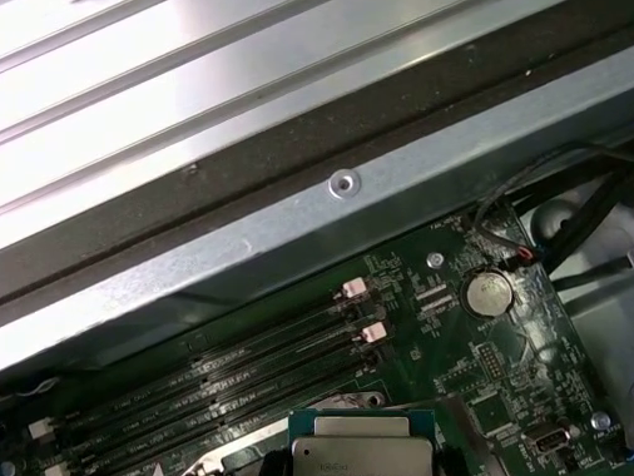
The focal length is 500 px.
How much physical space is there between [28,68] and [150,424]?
0.206 metres

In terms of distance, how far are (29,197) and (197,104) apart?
0.104m

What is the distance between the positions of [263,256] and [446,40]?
235 millimetres

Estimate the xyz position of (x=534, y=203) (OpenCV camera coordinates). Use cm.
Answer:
(10.7, -1.7, 24.3)

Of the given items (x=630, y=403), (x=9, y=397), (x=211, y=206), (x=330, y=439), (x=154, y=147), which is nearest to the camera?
(x=211, y=206)

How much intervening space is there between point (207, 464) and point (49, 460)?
0.067 metres

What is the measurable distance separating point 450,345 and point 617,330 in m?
0.085

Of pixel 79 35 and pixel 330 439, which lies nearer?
pixel 330 439

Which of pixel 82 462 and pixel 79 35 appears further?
pixel 79 35

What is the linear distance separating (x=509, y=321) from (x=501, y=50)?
0.545 ft

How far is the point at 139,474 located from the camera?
0.719 feet

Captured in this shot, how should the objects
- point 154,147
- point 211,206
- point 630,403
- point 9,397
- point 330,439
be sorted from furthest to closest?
point 154,147 > point 630,403 > point 9,397 > point 330,439 > point 211,206

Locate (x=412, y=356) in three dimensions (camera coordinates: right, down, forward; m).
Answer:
(0.043, 0.054, 0.222)

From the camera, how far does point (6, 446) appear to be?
0.734ft

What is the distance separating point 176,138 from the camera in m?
0.272

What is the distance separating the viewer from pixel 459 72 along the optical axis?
8.2 centimetres

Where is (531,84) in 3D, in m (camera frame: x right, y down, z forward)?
(0.035, -0.025, 0.082)

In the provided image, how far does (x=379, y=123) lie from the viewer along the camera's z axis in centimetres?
8.1

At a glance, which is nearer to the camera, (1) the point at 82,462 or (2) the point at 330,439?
(2) the point at 330,439

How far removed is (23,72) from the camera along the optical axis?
0.280 meters

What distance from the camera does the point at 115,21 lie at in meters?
0.281

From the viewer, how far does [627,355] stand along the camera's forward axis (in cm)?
23.1

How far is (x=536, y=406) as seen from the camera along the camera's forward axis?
0.215 m
